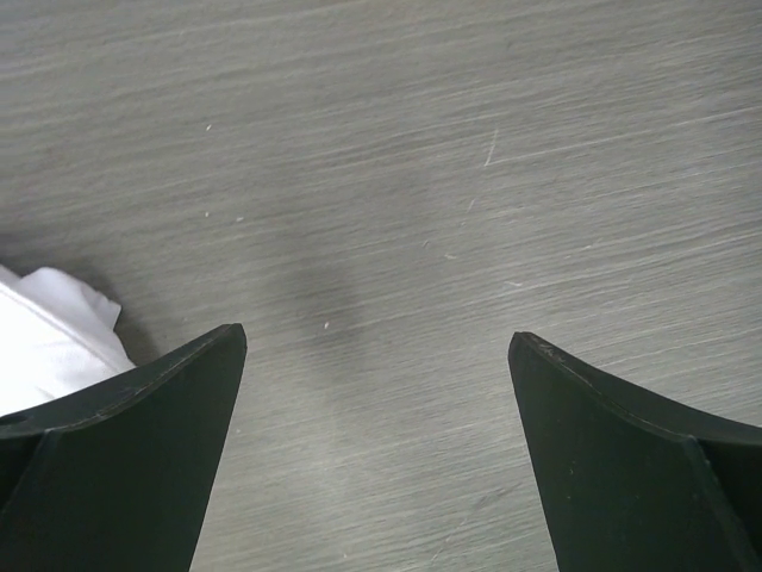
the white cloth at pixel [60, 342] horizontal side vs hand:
left
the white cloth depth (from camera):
282 mm
